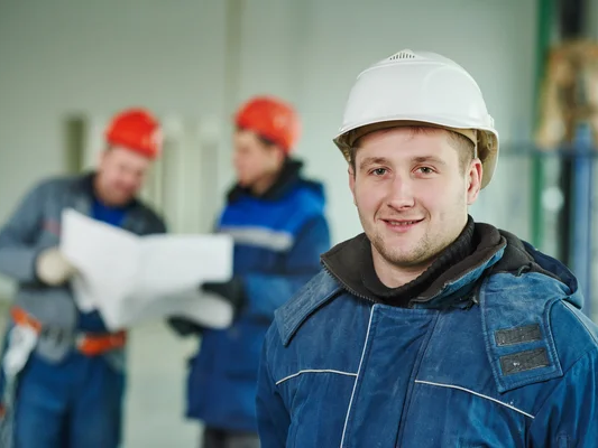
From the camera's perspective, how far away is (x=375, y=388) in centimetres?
131

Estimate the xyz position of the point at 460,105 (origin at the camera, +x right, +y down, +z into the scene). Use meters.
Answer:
(0.29, -0.21, 1.36)

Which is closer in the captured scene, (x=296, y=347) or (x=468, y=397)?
(x=468, y=397)

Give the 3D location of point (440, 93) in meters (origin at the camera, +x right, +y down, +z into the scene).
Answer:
(0.25, -0.23, 1.35)

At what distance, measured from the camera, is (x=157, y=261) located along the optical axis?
2710 mm

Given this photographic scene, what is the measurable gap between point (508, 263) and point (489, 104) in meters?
6.25

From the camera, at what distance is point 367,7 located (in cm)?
770

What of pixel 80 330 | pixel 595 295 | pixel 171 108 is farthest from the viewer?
pixel 171 108

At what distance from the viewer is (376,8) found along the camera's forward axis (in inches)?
303

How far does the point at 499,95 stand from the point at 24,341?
220 inches

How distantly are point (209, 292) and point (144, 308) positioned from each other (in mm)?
250

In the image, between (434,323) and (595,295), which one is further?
(595,295)

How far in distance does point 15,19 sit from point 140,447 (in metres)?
5.52

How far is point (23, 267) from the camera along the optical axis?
290 cm

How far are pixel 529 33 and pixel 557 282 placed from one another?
22.0ft

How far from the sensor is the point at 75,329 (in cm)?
295

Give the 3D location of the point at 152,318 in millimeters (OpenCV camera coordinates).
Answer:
(-560, 361, 2877)

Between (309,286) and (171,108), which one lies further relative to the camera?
(171,108)

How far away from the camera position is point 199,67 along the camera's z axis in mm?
8165

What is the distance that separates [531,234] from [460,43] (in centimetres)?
199

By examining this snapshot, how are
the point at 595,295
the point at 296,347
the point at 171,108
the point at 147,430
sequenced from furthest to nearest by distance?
the point at 171,108 → the point at 595,295 → the point at 147,430 → the point at 296,347

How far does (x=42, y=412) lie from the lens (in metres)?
2.89

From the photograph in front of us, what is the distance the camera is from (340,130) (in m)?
1.45
